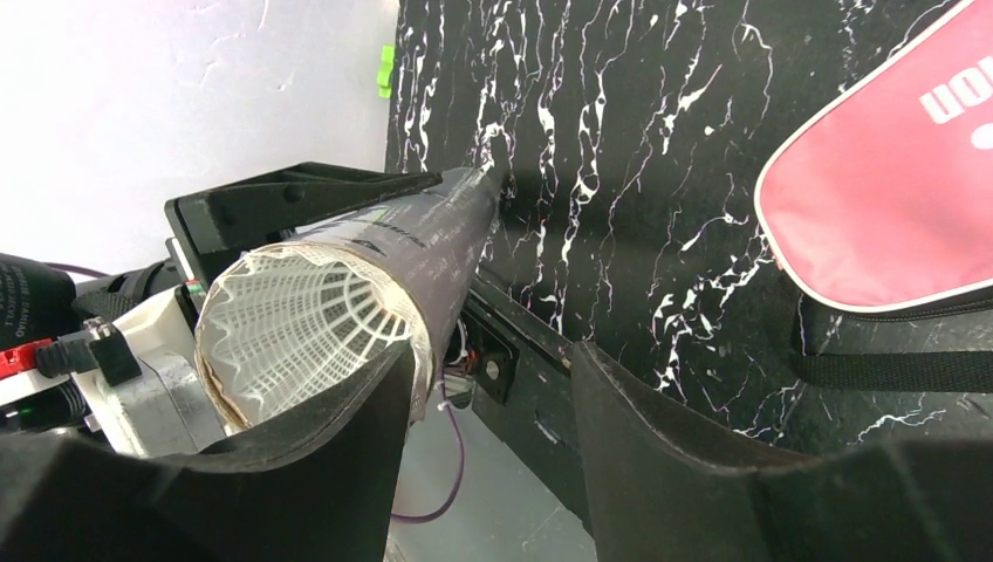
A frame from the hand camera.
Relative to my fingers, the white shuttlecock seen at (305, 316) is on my left.
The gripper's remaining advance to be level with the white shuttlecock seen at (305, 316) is 1.5 cm.
